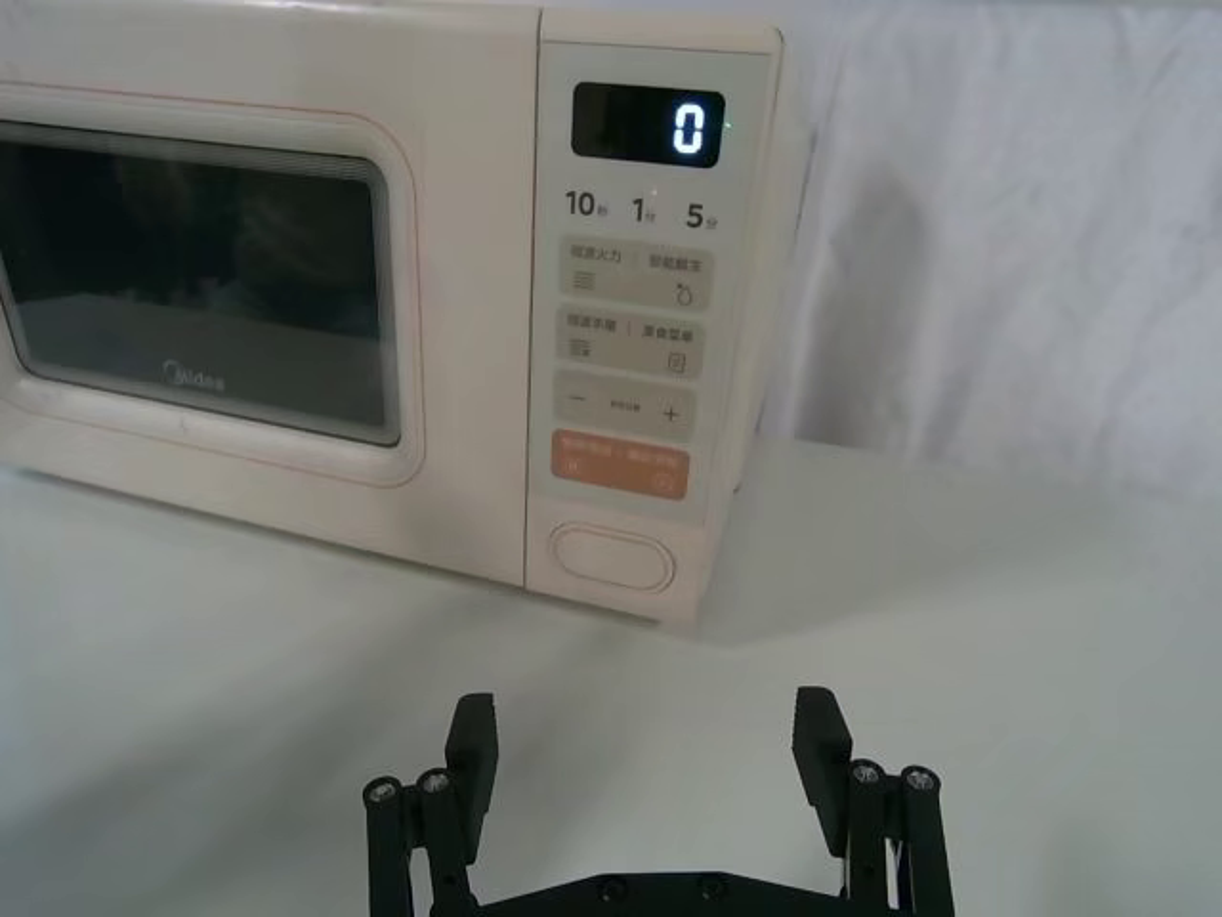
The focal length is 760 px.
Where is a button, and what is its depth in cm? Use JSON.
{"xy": [604, 554], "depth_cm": 33.6}
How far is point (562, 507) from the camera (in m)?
0.331
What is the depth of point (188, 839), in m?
0.246
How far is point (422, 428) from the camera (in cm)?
33.5
